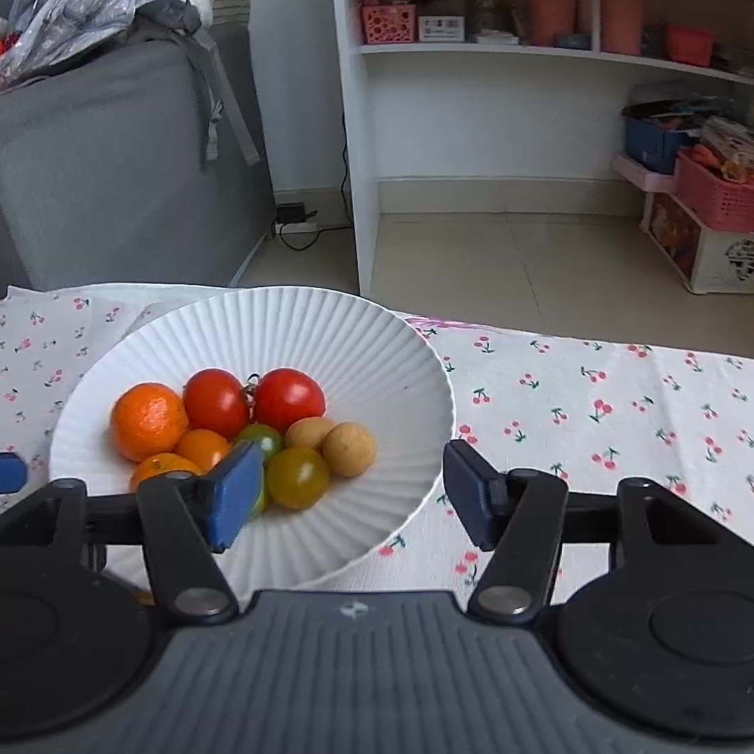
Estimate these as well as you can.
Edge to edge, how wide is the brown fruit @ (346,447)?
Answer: 0.9 inches
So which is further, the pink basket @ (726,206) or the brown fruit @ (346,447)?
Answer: the pink basket
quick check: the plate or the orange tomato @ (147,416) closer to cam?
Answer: the orange tomato
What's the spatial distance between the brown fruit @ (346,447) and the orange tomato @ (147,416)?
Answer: 3.9 inches
